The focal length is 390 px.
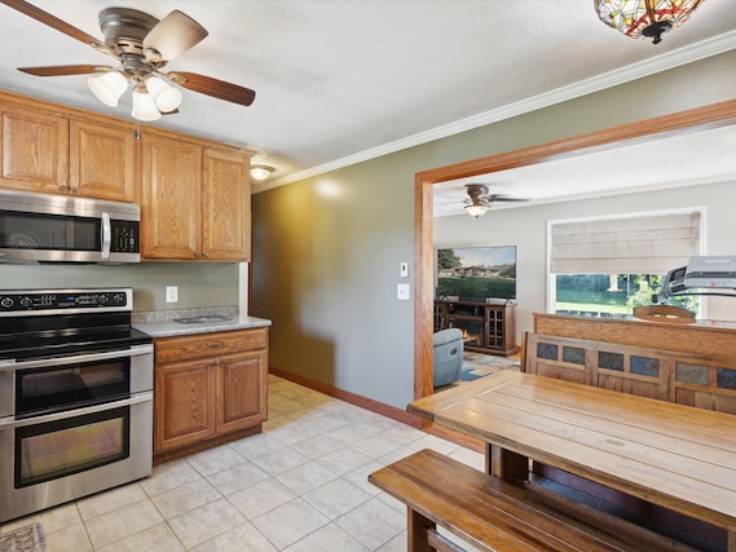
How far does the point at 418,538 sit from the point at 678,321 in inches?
65.6

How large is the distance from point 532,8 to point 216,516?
296 cm

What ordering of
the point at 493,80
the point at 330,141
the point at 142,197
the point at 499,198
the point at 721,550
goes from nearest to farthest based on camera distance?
1. the point at 721,550
2. the point at 493,80
3. the point at 142,197
4. the point at 330,141
5. the point at 499,198

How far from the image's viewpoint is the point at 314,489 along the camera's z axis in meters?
2.42

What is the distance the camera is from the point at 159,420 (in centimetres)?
266

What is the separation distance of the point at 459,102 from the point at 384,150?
1045mm

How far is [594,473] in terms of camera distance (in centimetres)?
118

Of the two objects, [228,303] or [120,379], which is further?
[228,303]

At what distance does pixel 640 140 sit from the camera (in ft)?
7.25

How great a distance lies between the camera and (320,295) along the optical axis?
4315mm

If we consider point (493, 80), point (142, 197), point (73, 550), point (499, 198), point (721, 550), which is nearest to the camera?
point (721, 550)

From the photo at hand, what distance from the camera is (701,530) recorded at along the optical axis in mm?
1604

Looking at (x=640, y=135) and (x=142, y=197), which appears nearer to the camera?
(x=640, y=135)

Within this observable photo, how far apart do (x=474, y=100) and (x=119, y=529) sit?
323cm

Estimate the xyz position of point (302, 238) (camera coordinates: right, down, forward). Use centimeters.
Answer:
(-75, -43, 452)

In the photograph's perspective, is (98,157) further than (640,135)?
Yes

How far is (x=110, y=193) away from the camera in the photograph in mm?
2757

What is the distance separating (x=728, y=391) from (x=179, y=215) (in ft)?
11.4

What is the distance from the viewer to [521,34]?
1874mm

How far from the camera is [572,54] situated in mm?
2041

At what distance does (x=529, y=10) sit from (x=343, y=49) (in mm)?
895

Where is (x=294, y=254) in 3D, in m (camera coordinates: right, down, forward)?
(-0.86, -0.26, 4.65)

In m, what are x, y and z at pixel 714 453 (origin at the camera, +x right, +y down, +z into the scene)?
(1.13, 0.58, 1.25)
